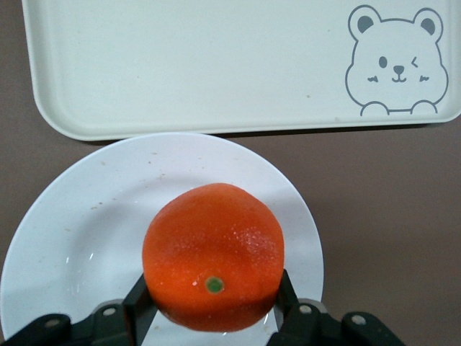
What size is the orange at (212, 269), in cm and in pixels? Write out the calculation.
Actual span ≈ 6.9 cm
Edges: (212, 184), (212, 331)
Apparent span = 331 - 184 = 147 px
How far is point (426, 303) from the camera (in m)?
0.290
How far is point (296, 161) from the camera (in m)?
0.253
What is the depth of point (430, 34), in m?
0.275
